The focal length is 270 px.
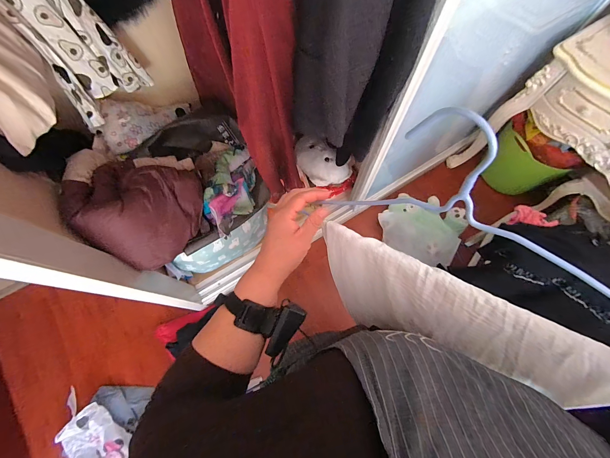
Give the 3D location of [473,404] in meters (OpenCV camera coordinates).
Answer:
(0.143, 0.148, 0.233)

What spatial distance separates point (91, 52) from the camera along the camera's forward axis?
2.233ft

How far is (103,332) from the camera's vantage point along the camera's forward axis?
1.33m

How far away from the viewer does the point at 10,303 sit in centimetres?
133.0

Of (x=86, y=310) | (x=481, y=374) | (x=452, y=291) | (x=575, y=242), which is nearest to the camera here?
(x=481, y=374)

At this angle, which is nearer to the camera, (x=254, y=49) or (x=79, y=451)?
(x=254, y=49)

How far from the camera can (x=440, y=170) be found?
164.6 centimetres

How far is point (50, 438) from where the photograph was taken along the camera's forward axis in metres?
1.17

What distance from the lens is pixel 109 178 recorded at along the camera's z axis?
70.1 centimetres

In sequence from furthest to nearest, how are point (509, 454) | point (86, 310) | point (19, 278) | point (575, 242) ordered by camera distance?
point (86, 310), point (575, 242), point (19, 278), point (509, 454)

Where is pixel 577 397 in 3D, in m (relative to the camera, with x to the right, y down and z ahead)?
(0.284, 0.175, 0.287)

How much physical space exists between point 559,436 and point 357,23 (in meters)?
0.63

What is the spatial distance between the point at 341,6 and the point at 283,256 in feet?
1.46

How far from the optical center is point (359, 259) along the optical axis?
0.41 meters

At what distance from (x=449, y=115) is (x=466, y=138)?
188 mm

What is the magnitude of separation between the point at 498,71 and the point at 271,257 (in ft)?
4.53

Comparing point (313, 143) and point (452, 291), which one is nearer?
point (452, 291)

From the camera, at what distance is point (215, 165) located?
89.3cm

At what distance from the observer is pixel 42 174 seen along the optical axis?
0.68 meters

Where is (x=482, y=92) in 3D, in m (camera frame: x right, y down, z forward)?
(0.823, -0.631, 1.273)

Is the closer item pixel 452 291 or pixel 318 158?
pixel 452 291

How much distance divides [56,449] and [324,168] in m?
1.66

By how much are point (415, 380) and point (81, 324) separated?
5.390 ft
